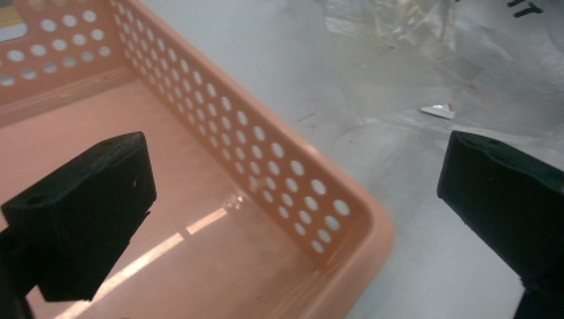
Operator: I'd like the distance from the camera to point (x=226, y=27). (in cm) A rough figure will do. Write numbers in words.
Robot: thirty-five centimetres
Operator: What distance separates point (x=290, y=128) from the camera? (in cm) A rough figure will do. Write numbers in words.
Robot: fifteen centimetres
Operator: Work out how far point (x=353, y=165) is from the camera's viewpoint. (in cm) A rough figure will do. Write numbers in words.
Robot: twenty-four centimetres
